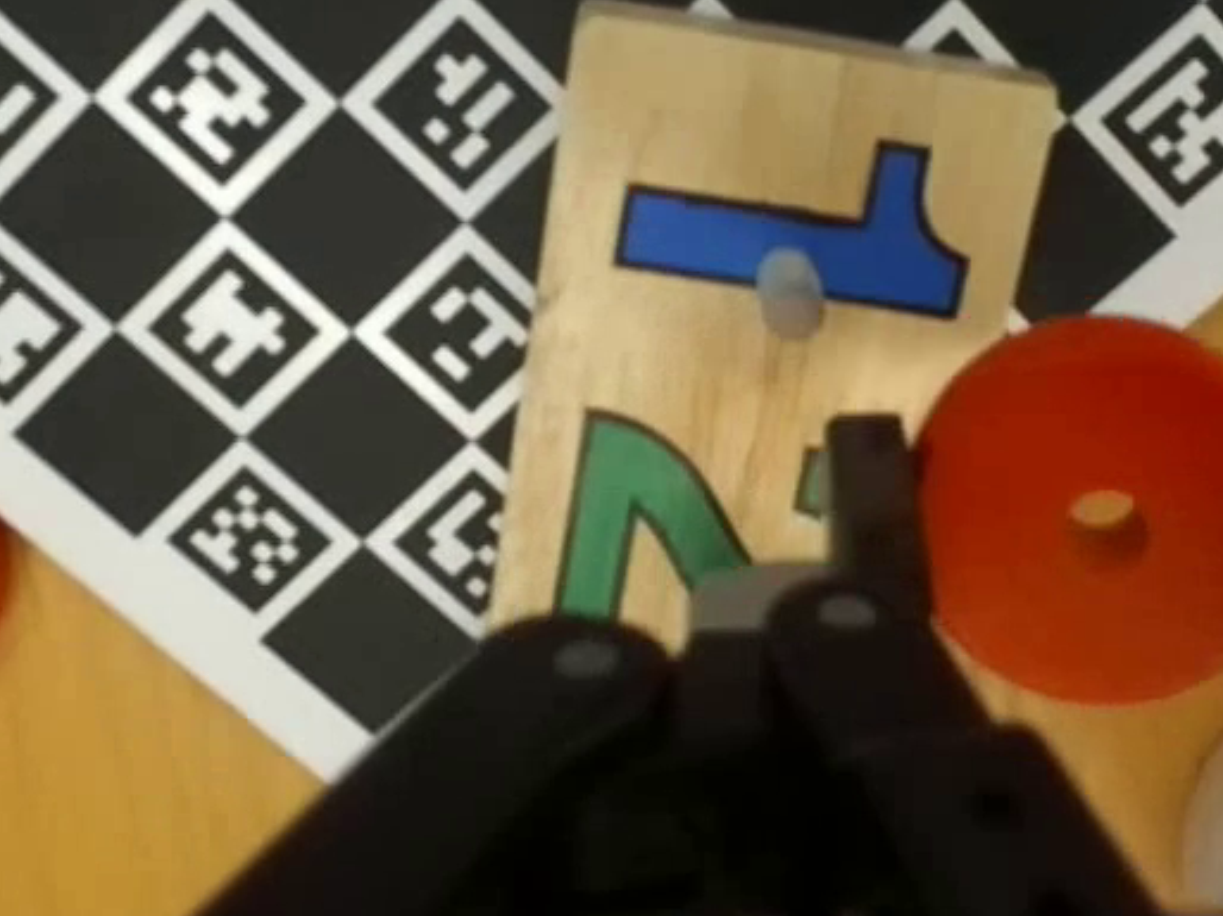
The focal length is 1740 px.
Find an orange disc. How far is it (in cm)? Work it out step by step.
Pixel: (1060, 562)
Edges: (1111, 320), (1111, 703)
Size in pixels = 703 − 320 = 383 px
True size ≈ 3.6 cm
Distance = focal length × true size ÷ size in pixels = 1740 × 3.6 ÷ 383 = 16.4 cm
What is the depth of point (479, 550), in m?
0.220
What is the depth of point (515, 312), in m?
0.209
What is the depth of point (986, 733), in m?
0.104
